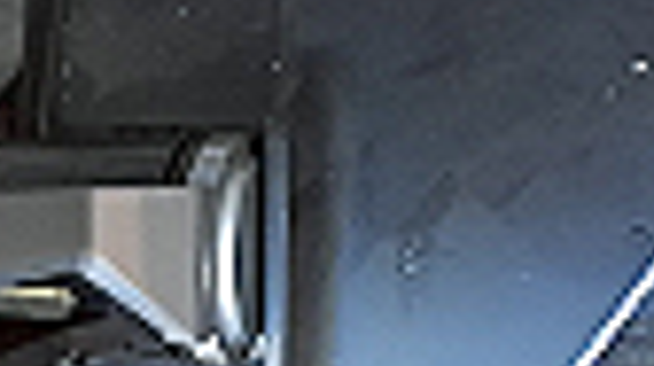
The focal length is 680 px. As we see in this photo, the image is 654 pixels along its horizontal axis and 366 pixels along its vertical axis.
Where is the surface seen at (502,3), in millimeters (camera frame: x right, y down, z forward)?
(94, -98, 403)

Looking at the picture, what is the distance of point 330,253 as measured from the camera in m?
0.403

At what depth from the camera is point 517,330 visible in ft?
1.260

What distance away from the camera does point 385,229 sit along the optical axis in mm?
399

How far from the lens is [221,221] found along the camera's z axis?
1.082ft

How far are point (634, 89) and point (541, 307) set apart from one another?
0.122m

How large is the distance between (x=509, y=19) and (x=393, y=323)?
18.0 cm

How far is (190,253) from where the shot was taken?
0.306m

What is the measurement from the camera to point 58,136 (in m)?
0.463

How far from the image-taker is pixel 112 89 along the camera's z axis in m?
0.465

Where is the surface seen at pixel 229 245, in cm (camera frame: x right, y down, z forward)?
(-4.8, 3.1, 33.2)

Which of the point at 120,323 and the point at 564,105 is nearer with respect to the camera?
the point at 120,323

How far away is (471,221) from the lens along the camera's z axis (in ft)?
1.289

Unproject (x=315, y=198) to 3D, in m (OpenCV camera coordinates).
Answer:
(-0.008, 0.009, 0.407)

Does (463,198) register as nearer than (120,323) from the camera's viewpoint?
No

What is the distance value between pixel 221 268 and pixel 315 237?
88mm

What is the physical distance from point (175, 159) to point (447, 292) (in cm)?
16.7

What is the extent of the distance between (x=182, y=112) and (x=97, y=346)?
0.720ft

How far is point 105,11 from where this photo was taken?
1.575 feet

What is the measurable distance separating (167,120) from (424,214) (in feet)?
0.595

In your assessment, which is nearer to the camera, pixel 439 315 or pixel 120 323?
pixel 120 323
